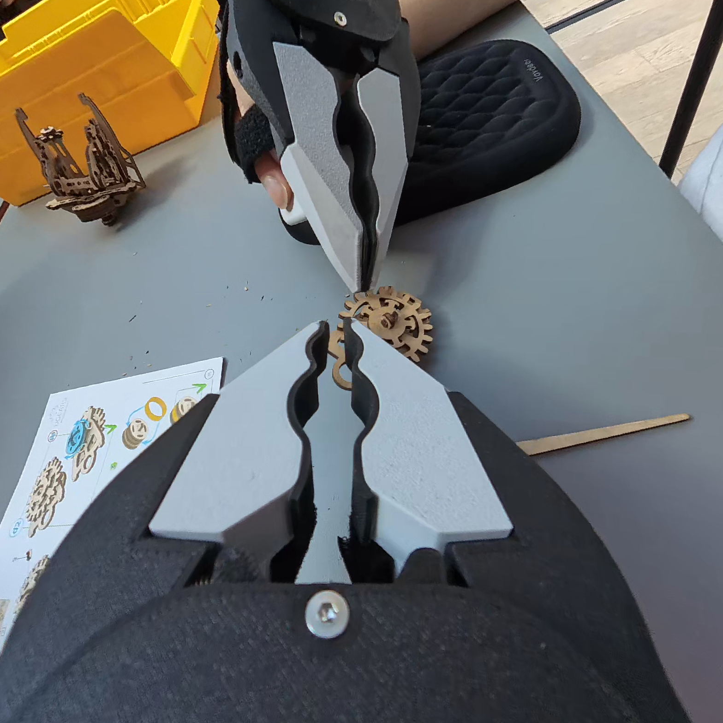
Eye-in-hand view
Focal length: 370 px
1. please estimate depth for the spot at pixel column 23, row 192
I'd say 40.0 cm.
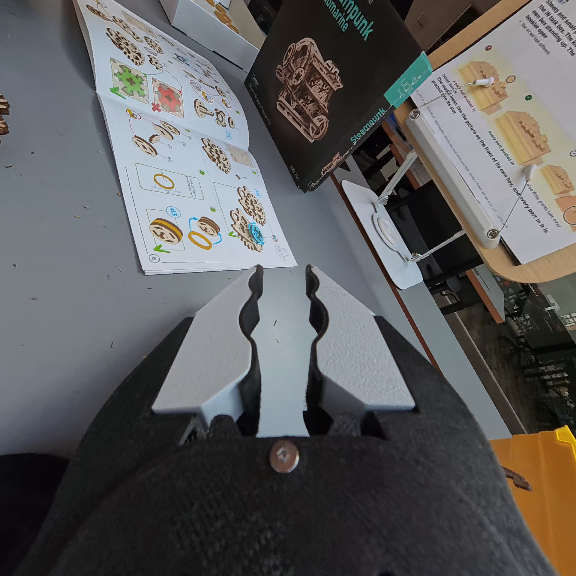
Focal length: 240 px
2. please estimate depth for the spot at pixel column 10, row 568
I'd say 7.0 cm.
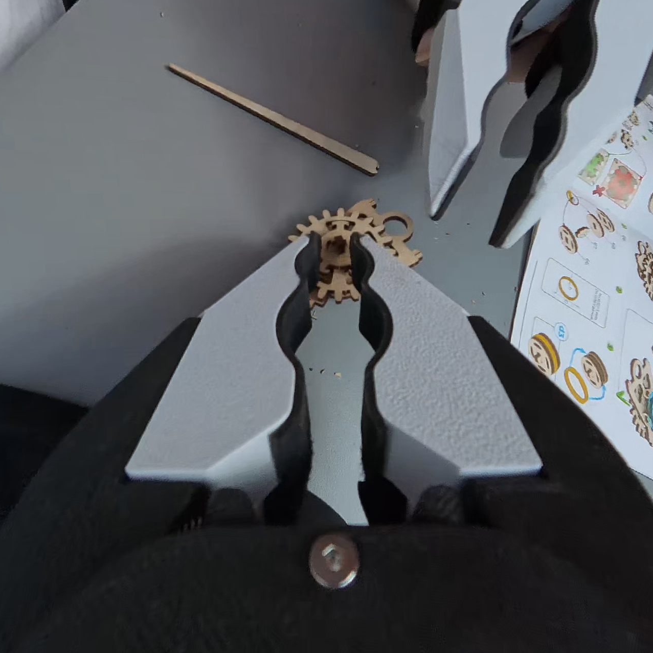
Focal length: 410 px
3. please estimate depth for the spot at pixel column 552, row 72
I'd say 14.9 cm.
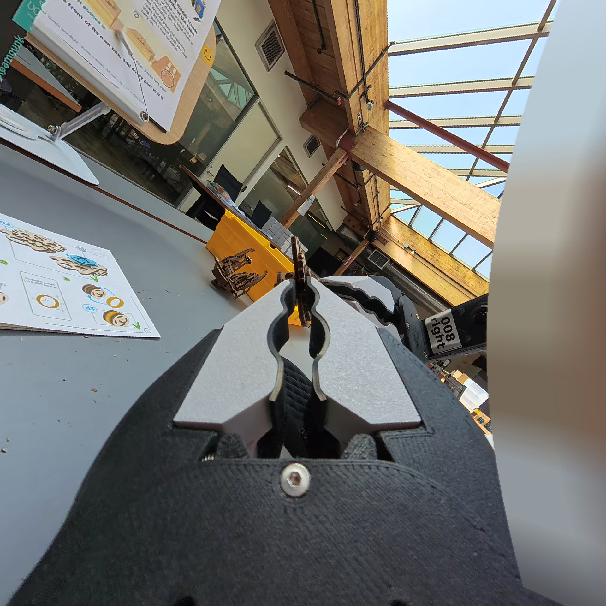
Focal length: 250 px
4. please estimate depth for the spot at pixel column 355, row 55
I'd say 351.6 cm.
